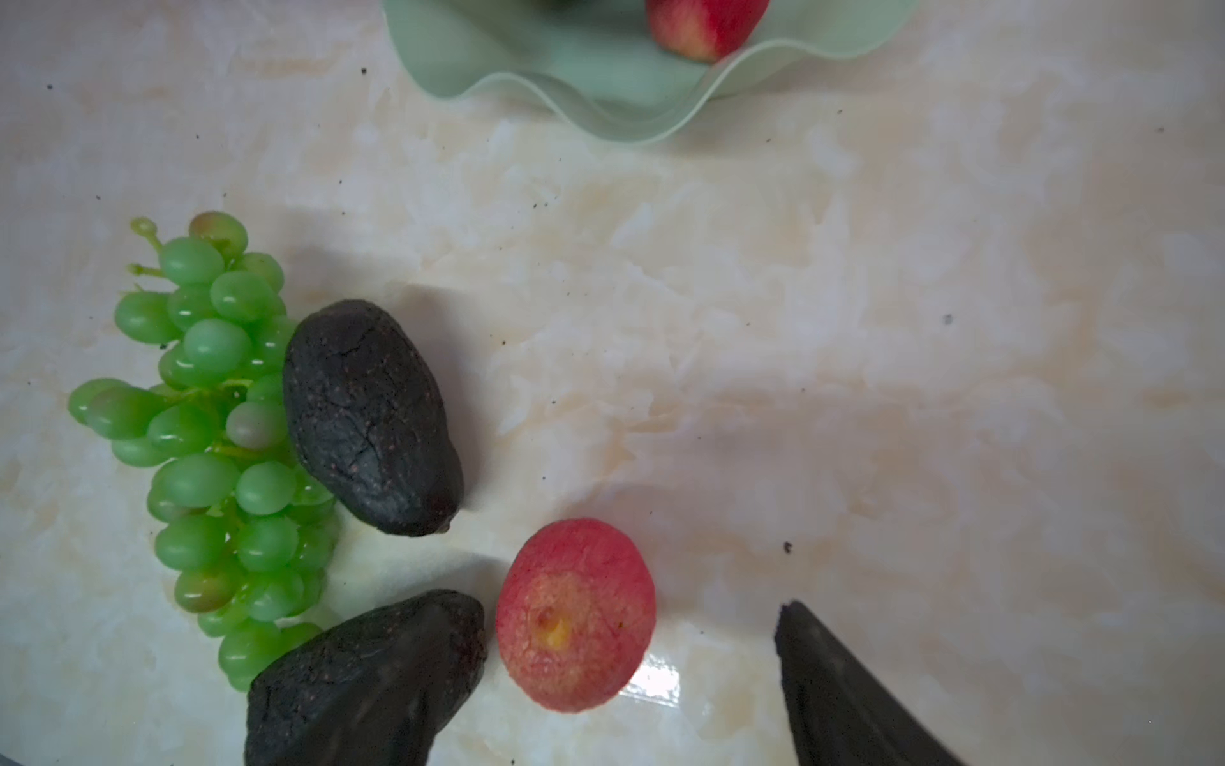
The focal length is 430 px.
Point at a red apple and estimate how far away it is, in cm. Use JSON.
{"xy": [576, 602], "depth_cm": 12.8}
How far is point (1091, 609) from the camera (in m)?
0.143
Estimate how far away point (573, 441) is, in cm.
18.2
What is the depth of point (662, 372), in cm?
18.0
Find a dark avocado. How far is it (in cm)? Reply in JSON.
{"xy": [363, 400], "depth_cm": 14.8}
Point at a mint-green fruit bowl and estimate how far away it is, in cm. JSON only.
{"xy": [576, 57], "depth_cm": 20.6}
